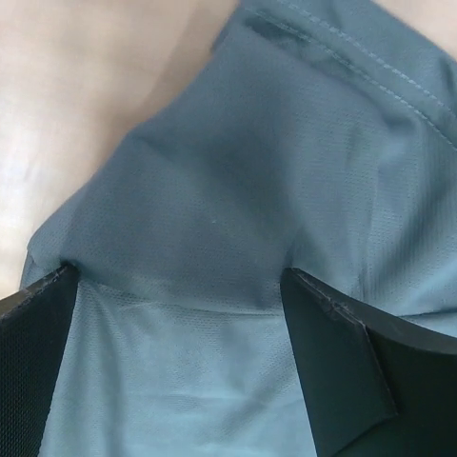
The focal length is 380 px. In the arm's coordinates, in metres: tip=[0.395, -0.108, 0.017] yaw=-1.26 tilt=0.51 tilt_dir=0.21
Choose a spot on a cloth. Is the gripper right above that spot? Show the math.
Cloth: pixel (326, 149)
Spot straight below the gripper: (181, 276)
Gap right in the picture: about 0.054 m
Gap up in the picture: about 0.049 m
Picture right, in the arm's axes = (cos(yaw), sin(yaw)) = (cos(-1.26), sin(-1.26)) = (0.306, -0.952)
Picture up, in the arm's axes = (-sin(yaw), cos(yaw)) = (0.952, 0.306)
Move = gap right * picture right + gap up * picture up = 0.054 * (0.306, -0.952) + 0.049 * (0.952, 0.306) = (0.063, -0.036) m
Target = tip + move = (0.395, -0.108) + (0.063, -0.036) = (0.458, -0.144) m
Distance to move = sqrt(0.063^2 + (-0.036)^2) = 0.073 m
Lined up (within 0.02 m)? 0.073 >= 0.02, so no
